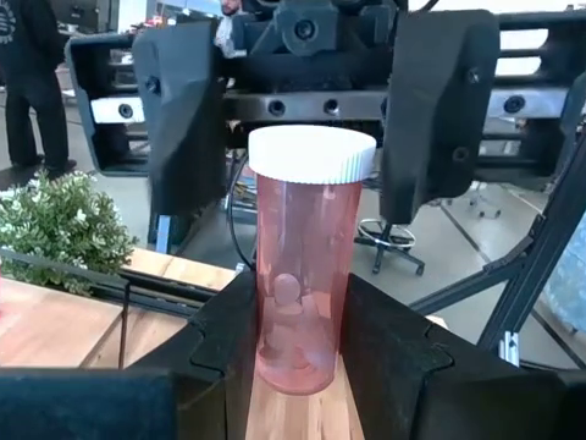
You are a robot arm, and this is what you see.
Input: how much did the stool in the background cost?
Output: can't tell from the photo
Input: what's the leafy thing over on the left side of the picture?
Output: a bushy green plant
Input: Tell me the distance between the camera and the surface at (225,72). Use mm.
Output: approximately 149mm
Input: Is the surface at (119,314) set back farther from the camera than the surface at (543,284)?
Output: no
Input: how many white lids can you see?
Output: there's one white lid.
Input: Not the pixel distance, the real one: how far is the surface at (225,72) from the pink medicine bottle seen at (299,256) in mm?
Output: approximately 93mm
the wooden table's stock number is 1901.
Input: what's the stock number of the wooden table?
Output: 1901
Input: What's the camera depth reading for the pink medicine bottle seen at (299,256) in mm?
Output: approximately 88mm
